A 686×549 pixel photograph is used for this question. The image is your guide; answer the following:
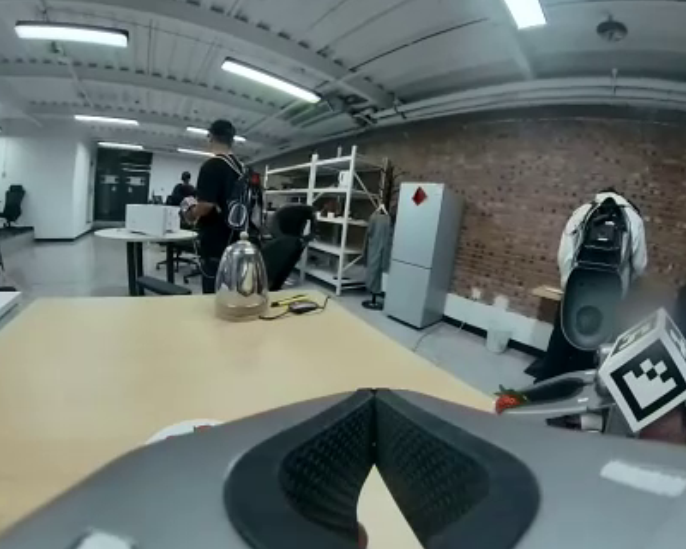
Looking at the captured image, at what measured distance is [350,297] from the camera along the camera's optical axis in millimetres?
3463

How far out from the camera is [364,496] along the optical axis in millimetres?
256

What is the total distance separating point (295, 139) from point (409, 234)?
3.795 metres

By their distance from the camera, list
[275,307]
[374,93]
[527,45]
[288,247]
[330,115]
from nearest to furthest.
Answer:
[275,307]
[288,247]
[527,45]
[374,93]
[330,115]

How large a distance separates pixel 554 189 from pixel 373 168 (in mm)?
2398

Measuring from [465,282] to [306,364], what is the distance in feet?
8.648

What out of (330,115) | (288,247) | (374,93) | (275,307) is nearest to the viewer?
(275,307)

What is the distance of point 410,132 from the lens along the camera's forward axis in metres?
3.136

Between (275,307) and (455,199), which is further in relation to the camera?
(455,199)

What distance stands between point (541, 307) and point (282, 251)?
2465mm

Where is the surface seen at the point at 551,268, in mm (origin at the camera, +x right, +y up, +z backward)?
(1973, 47, -2020)

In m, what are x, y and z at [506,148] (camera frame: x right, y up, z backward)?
(1.691, 1.327, -2.228)

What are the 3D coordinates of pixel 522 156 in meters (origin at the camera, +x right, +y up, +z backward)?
(1.789, 1.194, -2.116)

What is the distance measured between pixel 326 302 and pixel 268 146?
217.50 inches

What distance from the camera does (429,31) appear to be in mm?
1701

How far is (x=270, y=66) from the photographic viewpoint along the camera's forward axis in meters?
2.647

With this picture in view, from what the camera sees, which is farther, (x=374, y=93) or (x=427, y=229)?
(x=374, y=93)

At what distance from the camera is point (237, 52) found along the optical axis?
234.2 centimetres

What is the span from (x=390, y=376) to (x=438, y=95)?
11.853 ft

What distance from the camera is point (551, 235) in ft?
6.547

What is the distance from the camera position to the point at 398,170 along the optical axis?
3.323m

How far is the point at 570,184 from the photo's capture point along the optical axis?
1.798 m

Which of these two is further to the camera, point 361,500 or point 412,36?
point 412,36
